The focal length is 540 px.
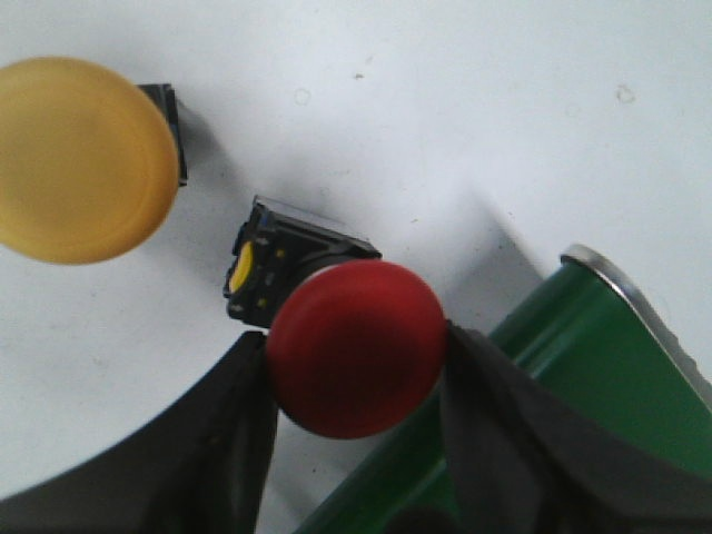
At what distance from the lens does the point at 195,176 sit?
178 mm

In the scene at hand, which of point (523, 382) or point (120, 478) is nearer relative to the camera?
point (120, 478)

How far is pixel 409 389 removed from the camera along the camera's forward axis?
0.118 m

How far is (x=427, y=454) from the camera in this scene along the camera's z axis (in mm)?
150

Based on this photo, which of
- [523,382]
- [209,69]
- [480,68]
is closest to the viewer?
[523,382]

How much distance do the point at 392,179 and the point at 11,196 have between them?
12.5cm

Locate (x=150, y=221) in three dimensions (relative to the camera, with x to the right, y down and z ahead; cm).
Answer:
(-4.0, -0.4, 10.7)

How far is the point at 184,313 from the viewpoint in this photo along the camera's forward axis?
0.620 feet

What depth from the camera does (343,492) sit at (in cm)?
15.5

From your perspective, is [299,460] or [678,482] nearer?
[678,482]

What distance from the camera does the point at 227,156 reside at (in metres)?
0.179

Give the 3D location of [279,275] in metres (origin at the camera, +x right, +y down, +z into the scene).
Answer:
(-0.021, 0.009, 0.149)

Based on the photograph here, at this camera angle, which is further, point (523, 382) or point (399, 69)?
point (399, 69)

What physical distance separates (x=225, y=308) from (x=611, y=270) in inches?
4.90

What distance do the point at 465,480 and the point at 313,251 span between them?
69mm

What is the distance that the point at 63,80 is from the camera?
0.095 metres

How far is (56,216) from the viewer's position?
0.100 m

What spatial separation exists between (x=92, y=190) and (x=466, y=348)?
3.09 inches

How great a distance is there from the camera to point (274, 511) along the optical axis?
21.7 centimetres

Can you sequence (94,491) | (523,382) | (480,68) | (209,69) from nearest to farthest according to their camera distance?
(94,491), (523,382), (209,69), (480,68)

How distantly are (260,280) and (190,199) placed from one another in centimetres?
4.9

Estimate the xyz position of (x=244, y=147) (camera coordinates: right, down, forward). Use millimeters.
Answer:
(-37, -31, 180)

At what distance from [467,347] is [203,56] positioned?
4.74 inches
